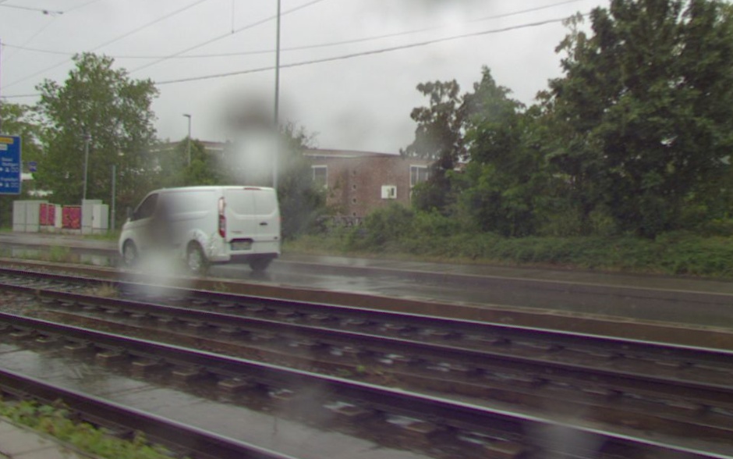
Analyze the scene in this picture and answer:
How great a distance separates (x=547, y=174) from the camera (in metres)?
19.6

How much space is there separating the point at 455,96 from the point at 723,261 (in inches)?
1293

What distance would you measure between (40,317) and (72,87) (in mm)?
53615

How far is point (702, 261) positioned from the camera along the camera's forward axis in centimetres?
1541

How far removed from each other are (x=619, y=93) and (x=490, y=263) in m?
4.88

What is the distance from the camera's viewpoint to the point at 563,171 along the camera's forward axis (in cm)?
1887

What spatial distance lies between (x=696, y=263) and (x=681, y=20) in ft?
16.0

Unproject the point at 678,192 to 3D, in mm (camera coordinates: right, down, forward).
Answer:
(6939, -798, 17113)

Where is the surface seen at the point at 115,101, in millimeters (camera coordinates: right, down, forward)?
(-21210, -10597, 66111)

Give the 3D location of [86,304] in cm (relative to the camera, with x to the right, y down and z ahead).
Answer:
(-416, 108, 1174)

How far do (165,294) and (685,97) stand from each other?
1083 cm

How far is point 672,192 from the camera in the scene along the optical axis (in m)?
17.1

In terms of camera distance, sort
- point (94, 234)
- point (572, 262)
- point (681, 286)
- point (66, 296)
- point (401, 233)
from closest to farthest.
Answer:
point (66, 296)
point (681, 286)
point (572, 262)
point (401, 233)
point (94, 234)

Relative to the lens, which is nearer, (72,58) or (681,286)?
(681,286)

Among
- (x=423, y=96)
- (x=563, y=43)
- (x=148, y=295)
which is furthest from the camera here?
(x=423, y=96)

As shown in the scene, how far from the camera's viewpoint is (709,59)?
15.5m

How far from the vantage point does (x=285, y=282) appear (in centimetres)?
1515

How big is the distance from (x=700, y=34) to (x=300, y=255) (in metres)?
9.48

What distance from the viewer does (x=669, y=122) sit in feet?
50.7

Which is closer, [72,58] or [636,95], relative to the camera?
[636,95]

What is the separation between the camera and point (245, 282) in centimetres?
1441

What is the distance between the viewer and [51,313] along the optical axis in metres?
11.7

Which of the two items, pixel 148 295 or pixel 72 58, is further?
pixel 72 58
